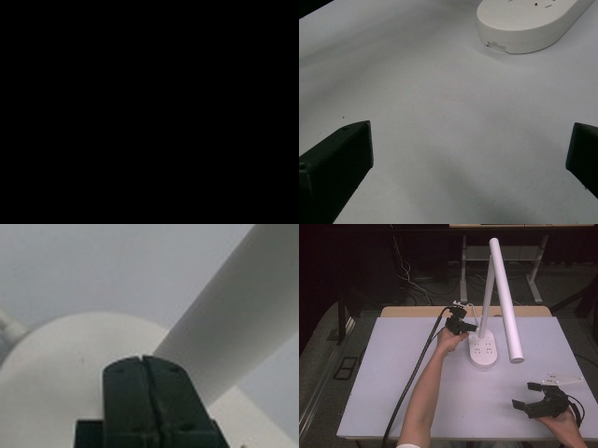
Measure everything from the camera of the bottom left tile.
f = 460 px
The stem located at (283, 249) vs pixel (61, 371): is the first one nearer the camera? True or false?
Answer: True
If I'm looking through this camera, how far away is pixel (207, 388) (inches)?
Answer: 3.9 inches
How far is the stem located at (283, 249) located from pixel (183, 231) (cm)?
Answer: 20.3 centimeters
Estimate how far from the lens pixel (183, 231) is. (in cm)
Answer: 28.2 centimeters
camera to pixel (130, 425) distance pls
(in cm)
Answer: 7.8 centimeters
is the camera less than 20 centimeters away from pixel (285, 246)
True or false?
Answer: True
